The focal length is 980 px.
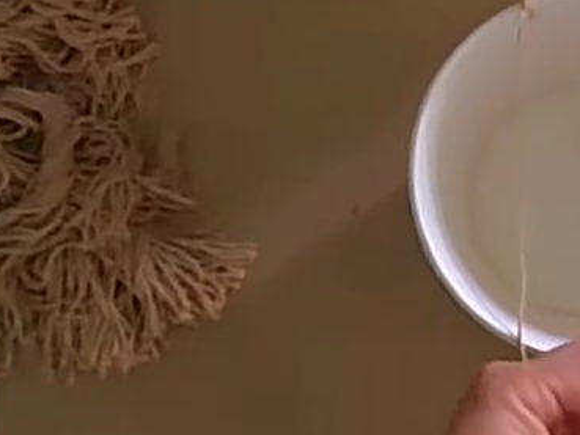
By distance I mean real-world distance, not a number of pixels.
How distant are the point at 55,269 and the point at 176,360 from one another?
8.8 centimetres

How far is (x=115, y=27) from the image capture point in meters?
0.587

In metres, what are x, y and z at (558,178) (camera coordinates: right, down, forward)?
(0.144, -0.021, 0.512)

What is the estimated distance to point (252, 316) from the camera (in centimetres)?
61.2

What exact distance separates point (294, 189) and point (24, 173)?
6.07 inches

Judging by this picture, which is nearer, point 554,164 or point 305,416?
point 554,164

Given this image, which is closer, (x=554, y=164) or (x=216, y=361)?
(x=554, y=164)

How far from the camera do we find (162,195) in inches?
22.73

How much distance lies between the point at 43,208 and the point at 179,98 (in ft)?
0.332

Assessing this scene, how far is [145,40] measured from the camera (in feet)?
1.968

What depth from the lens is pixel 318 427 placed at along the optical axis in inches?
24.33

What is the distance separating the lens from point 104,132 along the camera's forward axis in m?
0.577

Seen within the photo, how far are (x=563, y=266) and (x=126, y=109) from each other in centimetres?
27.0

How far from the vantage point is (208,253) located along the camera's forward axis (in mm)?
569

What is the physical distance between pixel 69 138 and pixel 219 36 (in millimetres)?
108

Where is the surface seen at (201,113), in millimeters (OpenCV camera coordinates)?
(-50, -62, 598)

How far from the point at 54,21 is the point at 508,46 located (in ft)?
0.879

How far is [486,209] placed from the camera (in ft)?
1.716

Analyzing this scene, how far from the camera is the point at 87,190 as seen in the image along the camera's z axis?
1.841 feet

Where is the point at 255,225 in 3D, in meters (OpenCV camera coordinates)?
(-0.019, 0.004, 0.607)
